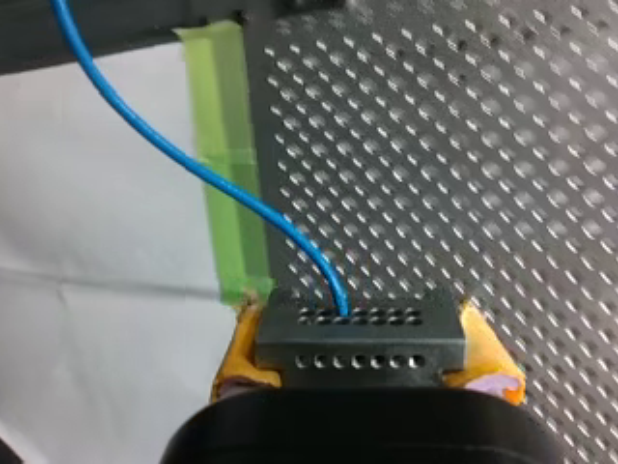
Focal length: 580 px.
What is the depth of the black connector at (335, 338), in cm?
10.9
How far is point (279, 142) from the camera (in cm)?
42.4
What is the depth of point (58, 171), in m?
0.519
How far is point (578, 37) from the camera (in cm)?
33.4
